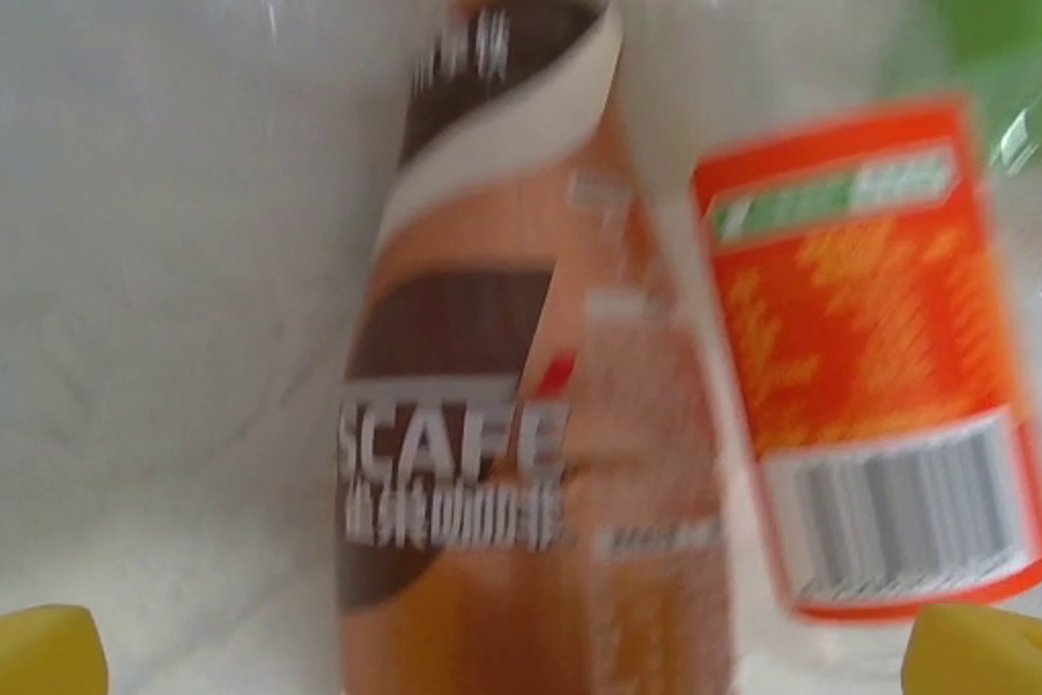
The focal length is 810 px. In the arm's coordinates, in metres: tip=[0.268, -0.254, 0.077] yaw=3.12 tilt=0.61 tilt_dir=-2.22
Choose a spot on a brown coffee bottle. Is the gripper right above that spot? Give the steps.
Brown coffee bottle: pixel (532, 467)
Where the gripper would land: (491, 637)
Gap right in the image ≈ 0.006 m
Gap up in the image ≈ 0.020 m
Image right, in the arm's axes = (cos(yaw), sin(yaw)) = (cos(3.12), sin(3.12)) = (-1.000, 0.022)
Image up, in the arm's axes = (-sin(yaw), cos(yaw)) = (-0.022, -1.000)
Move = gap right × image right + gap up × image up = 0.006 × (-1.000, 0.022) + 0.020 × (-0.022, -1.000) = (-0.006, -0.020) m
New position = tip + move = (0.268, -0.254) + (-0.006, -0.020) = (0.262, -0.274) m
Length of the move = √((-0.006)² + (-0.020)²) = 0.021 m
Lined up (within 0.02 m)? 0.021 ≥ 0.02, so no
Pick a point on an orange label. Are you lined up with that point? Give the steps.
Orange label: pixel (879, 362)
Where the gripper would land: (491, 637)
Gap right in the image ≈ 0.058 m
Gap up in the image ≈ 0.032 m
Image right, in the arm's axes = (cos(yaw), sin(yaw)) = (cos(3.12), sin(3.12)) = (-1.000, 0.022)
Image up, in the arm's axes = (-sin(yaw), cos(yaw)) = (-0.022, -1.000)
Move = gap right × image right + gap up × image up = 0.058 × (-1.000, 0.022) + 0.032 × (-0.022, -1.000) = (-0.059, -0.031) m
New position = tip + move = (0.268, -0.254) + (-0.059, -0.031) = (0.209, -0.285) m
Length of the move = √((-0.059)² + (-0.031)²) = 0.067 m
Lined up (within 0.02 m)? 0.067 ≥ 0.02, so no
